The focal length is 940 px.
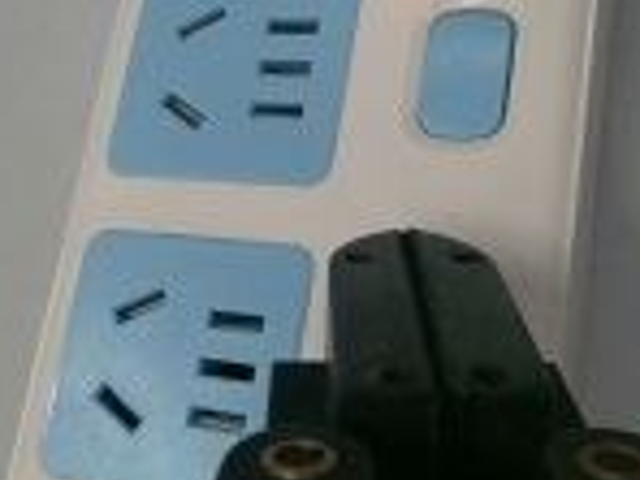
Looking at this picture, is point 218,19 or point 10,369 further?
point 10,369

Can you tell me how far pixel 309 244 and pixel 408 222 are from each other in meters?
0.013

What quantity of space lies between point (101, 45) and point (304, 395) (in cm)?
11.3

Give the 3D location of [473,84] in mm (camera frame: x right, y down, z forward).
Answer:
(19, -20, 120)

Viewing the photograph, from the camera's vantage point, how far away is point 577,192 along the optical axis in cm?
11.3

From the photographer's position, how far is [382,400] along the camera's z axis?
0.073m

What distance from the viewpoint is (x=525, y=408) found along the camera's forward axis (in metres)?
0.072

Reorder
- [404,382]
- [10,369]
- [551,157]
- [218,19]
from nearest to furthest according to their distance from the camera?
[404,382] < [551,157] < [218,19] < [10,369]

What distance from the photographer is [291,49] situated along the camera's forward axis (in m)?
0.129

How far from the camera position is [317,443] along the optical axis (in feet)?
0.232

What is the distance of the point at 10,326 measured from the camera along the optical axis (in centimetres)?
16.6

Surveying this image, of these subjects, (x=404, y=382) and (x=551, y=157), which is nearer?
(x=404, y=382)

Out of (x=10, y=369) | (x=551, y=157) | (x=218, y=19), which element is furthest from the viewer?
(x=10, y=369)

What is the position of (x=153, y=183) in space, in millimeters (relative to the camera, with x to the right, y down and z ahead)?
(-23, -8, 130)

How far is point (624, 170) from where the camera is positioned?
14.0cm

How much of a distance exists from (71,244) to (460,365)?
0.073 m

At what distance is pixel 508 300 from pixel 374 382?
0.017m

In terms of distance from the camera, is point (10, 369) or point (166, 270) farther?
point (10, 369)

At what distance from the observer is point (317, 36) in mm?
129

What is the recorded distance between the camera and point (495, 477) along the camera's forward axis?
0.240 feet

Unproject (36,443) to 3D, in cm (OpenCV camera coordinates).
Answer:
(-3.8, 2.7, 12.5)

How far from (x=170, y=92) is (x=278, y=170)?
0.022m

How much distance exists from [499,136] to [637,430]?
4.6cm
